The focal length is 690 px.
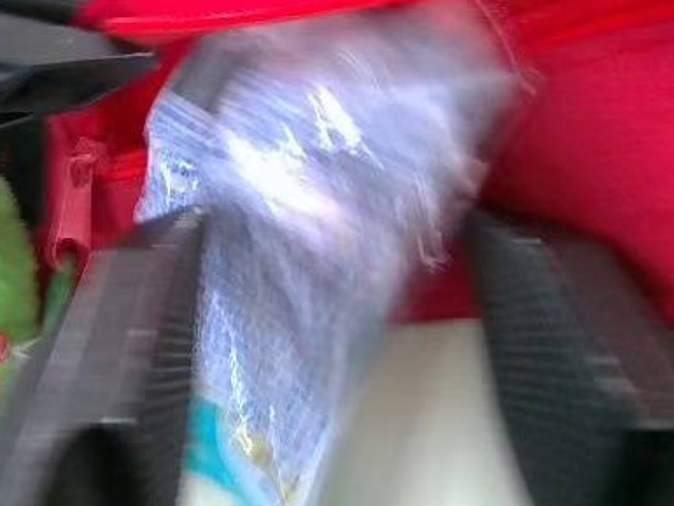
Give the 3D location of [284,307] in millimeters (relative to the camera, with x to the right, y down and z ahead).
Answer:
(-7, 7, 92)

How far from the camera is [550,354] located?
0.229 ft

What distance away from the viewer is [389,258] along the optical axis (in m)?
0.083

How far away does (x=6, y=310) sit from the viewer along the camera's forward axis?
0.533ft

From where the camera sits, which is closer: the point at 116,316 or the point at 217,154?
the point at 116,316

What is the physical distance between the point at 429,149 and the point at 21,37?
65 millimetres

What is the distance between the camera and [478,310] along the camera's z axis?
0.084 metres

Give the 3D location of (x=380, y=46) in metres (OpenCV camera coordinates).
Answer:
(0.005, -0.026, 0.085)

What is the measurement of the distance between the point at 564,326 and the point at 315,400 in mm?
37

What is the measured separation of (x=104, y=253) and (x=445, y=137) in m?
0.041

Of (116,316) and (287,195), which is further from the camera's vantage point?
(287,195)

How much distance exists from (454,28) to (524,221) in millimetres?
24

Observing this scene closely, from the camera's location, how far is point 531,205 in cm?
8.4

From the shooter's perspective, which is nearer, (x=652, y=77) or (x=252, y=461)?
(x=652, y=77)

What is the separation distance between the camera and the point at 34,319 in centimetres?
16.5

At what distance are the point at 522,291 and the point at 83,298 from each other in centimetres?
4.5

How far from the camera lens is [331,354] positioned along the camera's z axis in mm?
90

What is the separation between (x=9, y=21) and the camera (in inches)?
3.86

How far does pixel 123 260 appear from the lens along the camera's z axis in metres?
0.073

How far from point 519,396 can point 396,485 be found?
37 mm

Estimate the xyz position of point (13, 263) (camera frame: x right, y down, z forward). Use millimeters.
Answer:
(-81, 3, 165)
